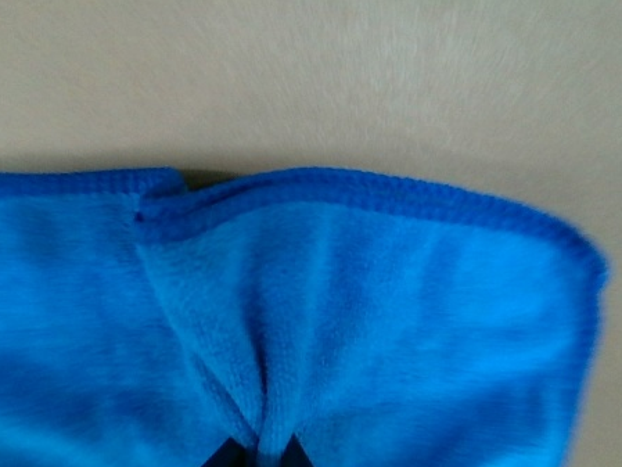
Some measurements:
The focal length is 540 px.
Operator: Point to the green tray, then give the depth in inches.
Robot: I can't see the green tray here.
